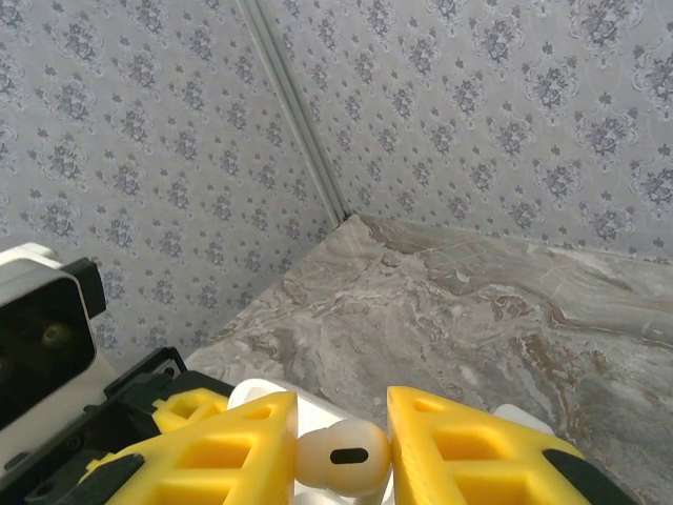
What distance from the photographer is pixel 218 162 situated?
75.5 centimetres

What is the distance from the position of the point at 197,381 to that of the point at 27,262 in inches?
2.84

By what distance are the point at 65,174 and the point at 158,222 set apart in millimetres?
152

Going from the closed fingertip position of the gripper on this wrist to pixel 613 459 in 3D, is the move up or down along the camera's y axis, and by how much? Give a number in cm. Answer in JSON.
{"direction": "down", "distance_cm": 14.9}

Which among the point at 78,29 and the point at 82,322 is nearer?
the point at 82,322

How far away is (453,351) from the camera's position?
0.519 m

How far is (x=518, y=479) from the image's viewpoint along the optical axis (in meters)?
0.058

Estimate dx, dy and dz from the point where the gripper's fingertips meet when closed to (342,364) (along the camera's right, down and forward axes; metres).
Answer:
(0.004, 0.120, 0.476)

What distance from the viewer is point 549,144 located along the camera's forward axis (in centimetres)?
53.9

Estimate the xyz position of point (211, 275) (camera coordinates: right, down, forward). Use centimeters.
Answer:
(-24.3, 4.4, 78.6)

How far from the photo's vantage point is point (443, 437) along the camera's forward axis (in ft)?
0.232

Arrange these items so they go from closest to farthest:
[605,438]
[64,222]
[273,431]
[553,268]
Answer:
[273,431] < [605,438] < [553,268] < [64,222]

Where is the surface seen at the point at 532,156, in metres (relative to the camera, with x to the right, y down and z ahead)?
(0.268, -0.132, 0.565)

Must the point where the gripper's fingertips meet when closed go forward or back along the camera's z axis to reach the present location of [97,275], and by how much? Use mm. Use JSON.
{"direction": "forward", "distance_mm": 56}

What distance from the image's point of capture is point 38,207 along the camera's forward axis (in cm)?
58.5

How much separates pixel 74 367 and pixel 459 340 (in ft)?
1.537

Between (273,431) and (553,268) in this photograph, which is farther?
(553,268)

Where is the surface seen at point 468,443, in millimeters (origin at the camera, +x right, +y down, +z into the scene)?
(23, 34, 72)

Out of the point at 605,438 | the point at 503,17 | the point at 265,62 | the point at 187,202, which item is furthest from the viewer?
the point at 265,62

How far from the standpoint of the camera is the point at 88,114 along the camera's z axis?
1.990 ft

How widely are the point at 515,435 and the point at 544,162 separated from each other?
57.2 centimetres

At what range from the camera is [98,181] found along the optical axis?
63.0 cm

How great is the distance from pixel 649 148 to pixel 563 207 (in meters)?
0.134

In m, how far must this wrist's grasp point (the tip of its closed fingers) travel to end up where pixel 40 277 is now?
0.104

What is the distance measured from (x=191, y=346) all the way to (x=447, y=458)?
78.5 centimetres

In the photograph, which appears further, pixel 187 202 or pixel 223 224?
pixel 223 224

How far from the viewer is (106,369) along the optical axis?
157mm
